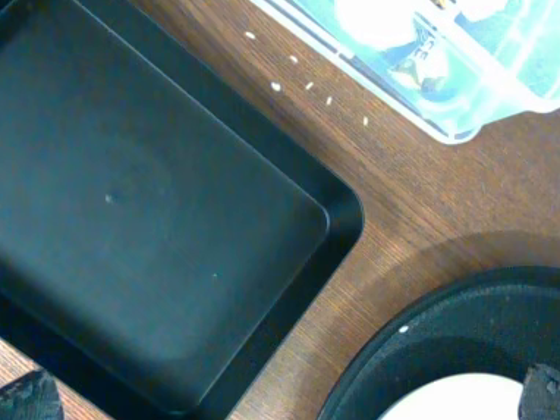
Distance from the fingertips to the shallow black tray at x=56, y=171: ten inches.
